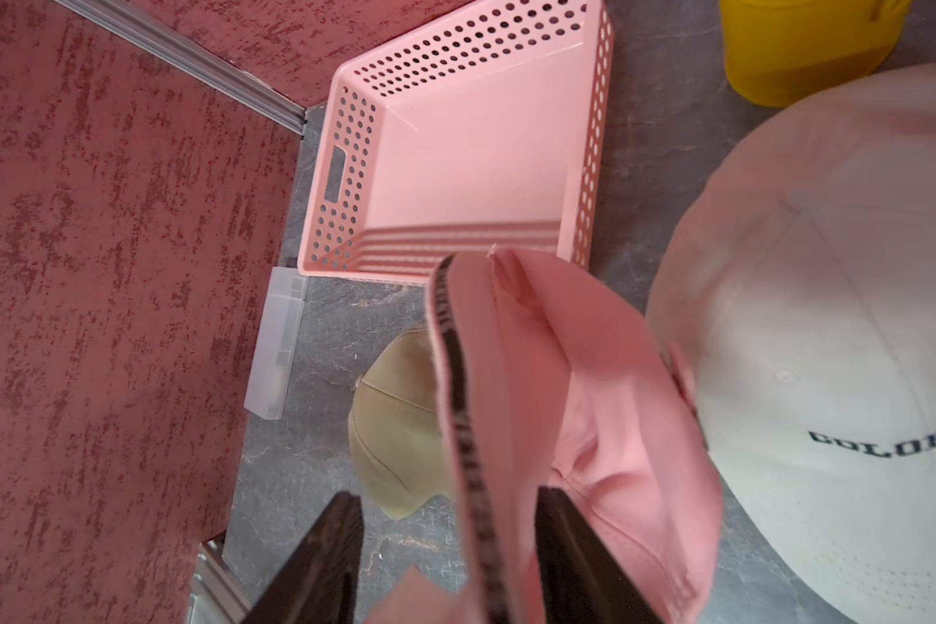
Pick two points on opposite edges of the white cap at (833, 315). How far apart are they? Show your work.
True size ≈ 25.9 cm
Edge pixels: (833, 90), (833, 604)
Size in pixels = 604 − 90 = 514 px
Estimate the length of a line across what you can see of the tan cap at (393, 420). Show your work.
True size ≈ 15.3 cm
Edge pixels: (384, 350), (406, 515)
Size in pixels = √((406 − 384)² + (515 − 350)²) = 166 px
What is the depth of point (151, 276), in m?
0.604
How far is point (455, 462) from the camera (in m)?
0.087
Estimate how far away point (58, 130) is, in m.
0.519
